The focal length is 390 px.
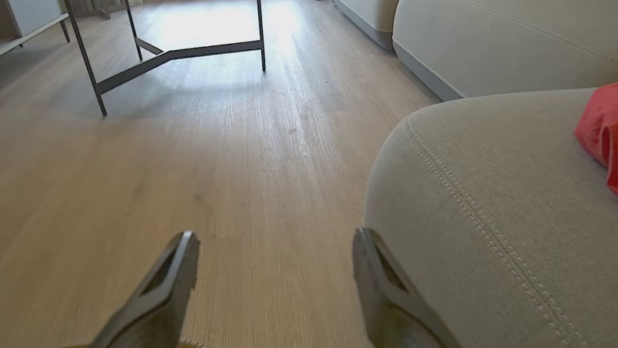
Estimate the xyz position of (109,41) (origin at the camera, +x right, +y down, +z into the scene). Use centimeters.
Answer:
(-118.5, -79.6, 219.3)

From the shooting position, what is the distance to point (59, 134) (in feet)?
4.098

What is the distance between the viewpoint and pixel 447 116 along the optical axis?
0.459 metres

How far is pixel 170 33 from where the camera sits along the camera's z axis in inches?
88.62

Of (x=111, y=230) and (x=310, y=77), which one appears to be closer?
(x=111, y=230)

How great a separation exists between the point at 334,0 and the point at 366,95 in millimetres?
1428

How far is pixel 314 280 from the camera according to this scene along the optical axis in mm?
716

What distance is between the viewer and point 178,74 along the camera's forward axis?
1.662 metres

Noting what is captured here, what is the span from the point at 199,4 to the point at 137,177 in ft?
7.792

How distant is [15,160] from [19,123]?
316mm

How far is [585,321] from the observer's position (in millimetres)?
241

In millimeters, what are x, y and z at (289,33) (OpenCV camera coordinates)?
(-113, -780, 2139)

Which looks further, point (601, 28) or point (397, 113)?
point (397, 113)

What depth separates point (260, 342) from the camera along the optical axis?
612 mm

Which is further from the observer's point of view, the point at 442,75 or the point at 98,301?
the point at 442,75

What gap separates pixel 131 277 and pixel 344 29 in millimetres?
1807

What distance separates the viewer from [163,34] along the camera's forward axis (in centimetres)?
222.7

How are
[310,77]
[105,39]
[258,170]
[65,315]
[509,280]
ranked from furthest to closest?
[105,39] → [310,77] → [258,170] → [65,315] → [509,280]

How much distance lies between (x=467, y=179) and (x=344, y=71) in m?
1.304

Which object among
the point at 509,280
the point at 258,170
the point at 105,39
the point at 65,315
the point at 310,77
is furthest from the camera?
the point at 105,39

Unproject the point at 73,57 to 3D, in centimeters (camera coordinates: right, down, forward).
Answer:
(-128.3, -63.8, 198.1)

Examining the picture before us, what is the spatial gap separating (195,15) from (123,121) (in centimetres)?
160.2

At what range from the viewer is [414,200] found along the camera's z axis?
42.1 centimetres
